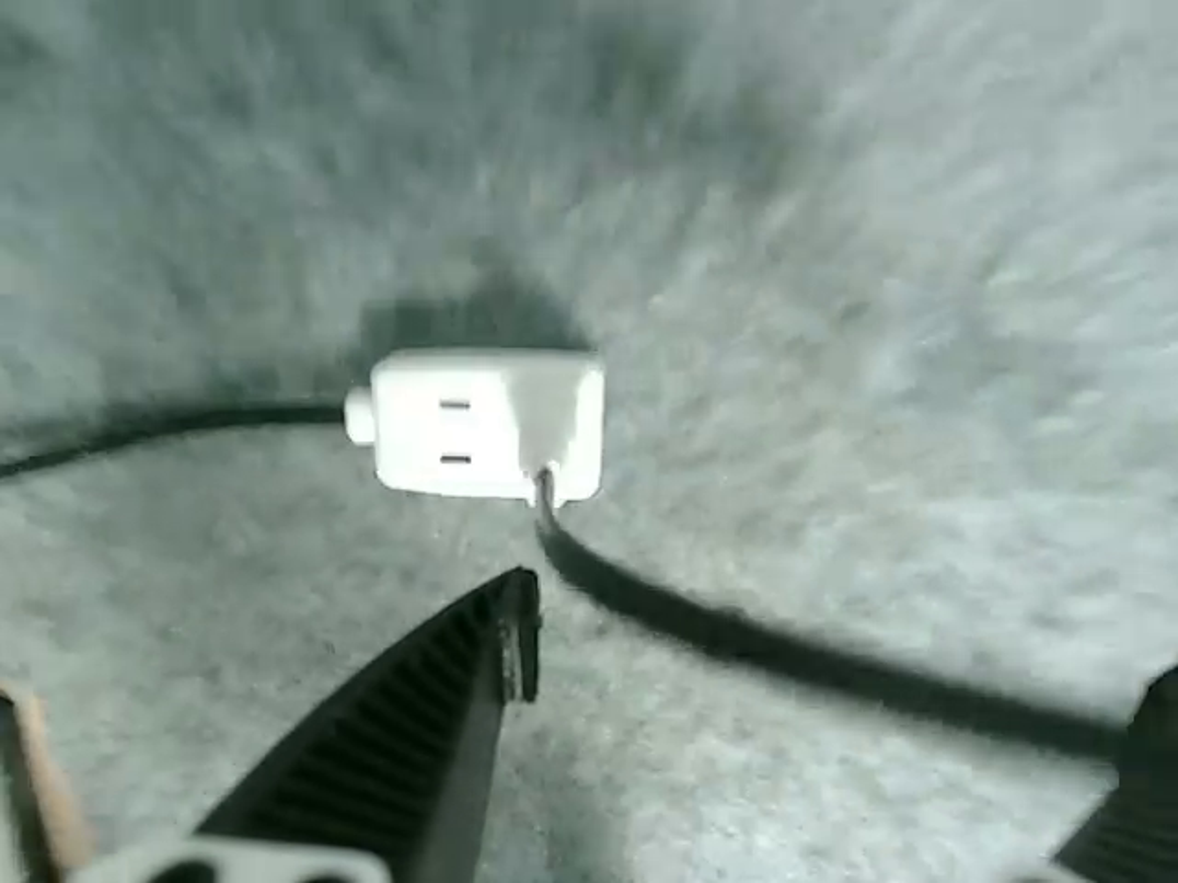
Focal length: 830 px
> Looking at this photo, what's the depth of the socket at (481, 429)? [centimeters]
Around 17.1 centimeters.
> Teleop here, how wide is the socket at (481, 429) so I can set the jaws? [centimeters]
3.1 centimeters
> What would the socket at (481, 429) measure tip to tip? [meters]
Around 0.056 meters, longest side.
